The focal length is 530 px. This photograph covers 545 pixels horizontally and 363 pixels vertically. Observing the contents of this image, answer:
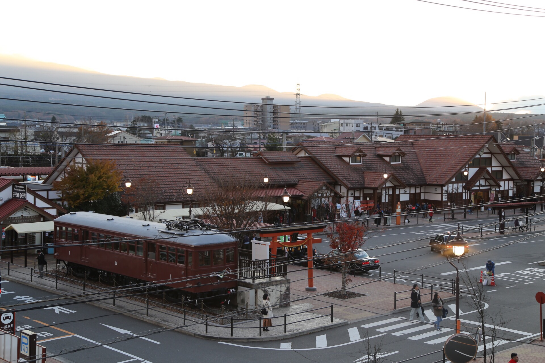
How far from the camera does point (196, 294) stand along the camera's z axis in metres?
21.5

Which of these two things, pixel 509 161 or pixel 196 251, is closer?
pixel 196 251

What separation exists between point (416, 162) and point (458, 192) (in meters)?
5.40

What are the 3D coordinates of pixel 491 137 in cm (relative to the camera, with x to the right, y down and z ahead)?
(2312, -462, 5559)

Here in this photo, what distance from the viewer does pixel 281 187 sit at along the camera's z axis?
150ft

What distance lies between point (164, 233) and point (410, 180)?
35.4 meters

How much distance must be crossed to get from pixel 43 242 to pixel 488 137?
145ft

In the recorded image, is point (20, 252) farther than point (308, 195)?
No

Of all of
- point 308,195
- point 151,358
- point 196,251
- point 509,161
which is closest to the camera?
point 151,358

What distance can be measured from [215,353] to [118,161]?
981 inches

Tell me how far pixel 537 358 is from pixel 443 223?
30.6 meters

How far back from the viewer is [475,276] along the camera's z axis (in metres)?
27.8

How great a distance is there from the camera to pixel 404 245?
3747 centimetres

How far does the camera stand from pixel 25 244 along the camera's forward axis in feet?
105

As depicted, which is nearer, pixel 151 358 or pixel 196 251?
pixel 151 358

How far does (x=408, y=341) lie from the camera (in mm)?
18484

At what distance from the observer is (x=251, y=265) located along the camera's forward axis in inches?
919

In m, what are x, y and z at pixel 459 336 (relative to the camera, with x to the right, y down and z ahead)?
(4.33, 3.59, 12.18)

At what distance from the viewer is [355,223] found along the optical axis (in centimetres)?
2753

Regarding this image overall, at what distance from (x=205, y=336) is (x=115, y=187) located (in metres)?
18.2

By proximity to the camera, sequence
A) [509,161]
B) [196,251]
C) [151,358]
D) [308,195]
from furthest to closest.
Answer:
[509,161] > [308,195] > [196,251] > [151,358]

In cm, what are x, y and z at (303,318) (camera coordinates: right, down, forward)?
(122, 542, 2088)

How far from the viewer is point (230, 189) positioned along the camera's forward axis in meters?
28.9
